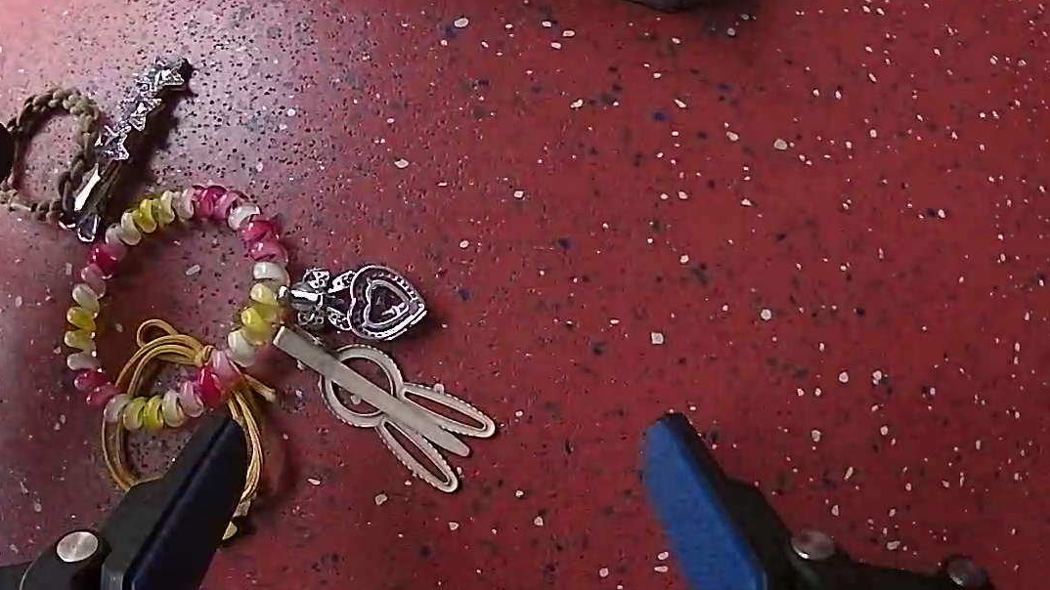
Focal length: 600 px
Viewing this photo on a small screen that starts at the top and scrolls down, which of the star clip near 132,132 or the heart charm near 376,308 comes into view last?
the heart charm
Someone behind the camera is looking at the heart charm near 376,308. Which way should they turn their head to see the star clip near 132,132, left or right?
left
Suppose the image is a map with north at the bottom. Is the star clip near 132,132 north of the silver rabbit-shaped clip near 406,405?
no
With a gradient filter shading the lower part of the frame, which of the silver rabbit-shaped clip near 406,405 or the heart charm near 376,308 receives heavier shading?
the silver rabbit-shaped clip
Sweeping the silver rabbit-shaped clip near 406,405 away from the star clip near 132,132 means moving it which way in the image, right or left?
right
